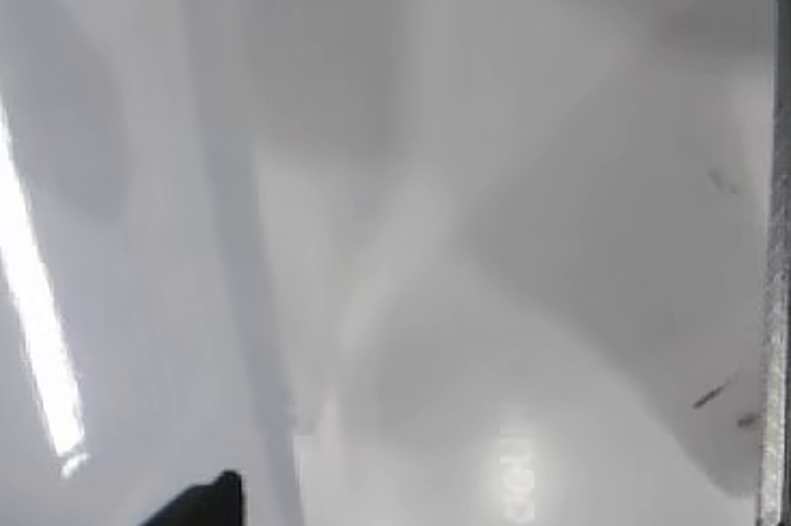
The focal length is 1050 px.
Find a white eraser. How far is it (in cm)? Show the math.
Pixel: (522, 324)
Edges: (280, 313), (762, 326)
Span in the image = √((762 - 280)² + (326 - 313)²) = 482 px
Actual span ≈ 5.9 cm
Depth = focal length · actual span / span in the image = 1050 · 5.9 / 482 = 12.9 cm
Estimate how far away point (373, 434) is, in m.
0.136
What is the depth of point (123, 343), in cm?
17.3
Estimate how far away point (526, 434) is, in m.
0.134
